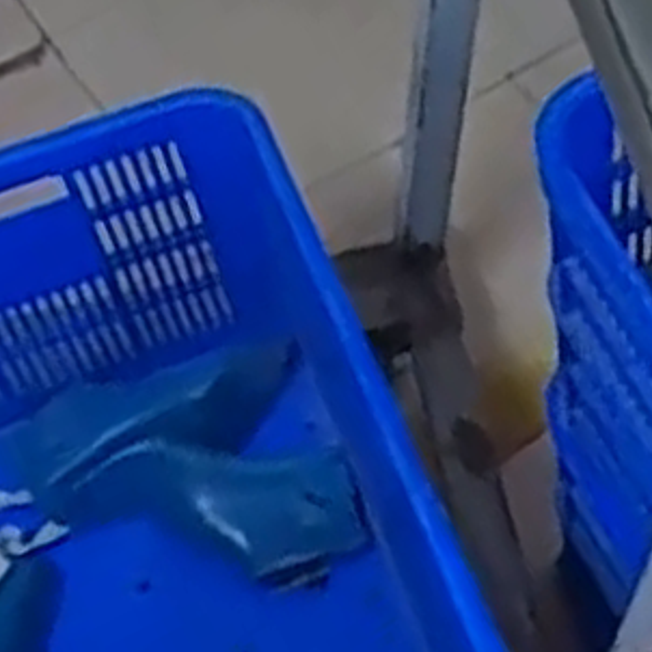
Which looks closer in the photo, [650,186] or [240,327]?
[650,186]

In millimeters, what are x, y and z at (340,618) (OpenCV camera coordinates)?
(12, 237, 1211)

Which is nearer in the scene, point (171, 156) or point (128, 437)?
point (171, 156)

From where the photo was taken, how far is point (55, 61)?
73.18 inches

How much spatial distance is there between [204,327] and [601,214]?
559 millimetres

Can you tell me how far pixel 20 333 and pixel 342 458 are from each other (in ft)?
1.03

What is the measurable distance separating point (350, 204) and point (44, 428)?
499mm

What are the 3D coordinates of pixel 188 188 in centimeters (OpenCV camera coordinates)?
(-11.1, -11.2, 121.6)

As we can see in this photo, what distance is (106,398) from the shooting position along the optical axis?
133.0cm

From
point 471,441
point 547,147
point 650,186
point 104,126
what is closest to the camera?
point 650,186

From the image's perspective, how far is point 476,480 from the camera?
124.6 centimetres

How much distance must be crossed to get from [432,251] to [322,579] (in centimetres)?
32.1

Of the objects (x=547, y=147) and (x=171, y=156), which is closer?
(x=547, y=147)

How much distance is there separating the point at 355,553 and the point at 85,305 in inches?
12.90

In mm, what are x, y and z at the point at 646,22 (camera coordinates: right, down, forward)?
(147, -139, 663)

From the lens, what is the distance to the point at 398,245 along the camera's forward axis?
1347 mm

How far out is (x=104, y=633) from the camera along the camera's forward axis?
124.0 cm

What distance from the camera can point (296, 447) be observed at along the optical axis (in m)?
1.27

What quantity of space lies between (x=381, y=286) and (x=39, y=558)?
1.265ft

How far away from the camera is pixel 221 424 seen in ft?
4.26

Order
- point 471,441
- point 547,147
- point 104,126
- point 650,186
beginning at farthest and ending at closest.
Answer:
point 471,441 > point 104,126 > point 547,147 > point 650,186

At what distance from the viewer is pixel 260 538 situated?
48.82 inches

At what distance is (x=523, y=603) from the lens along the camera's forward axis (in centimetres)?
117.4
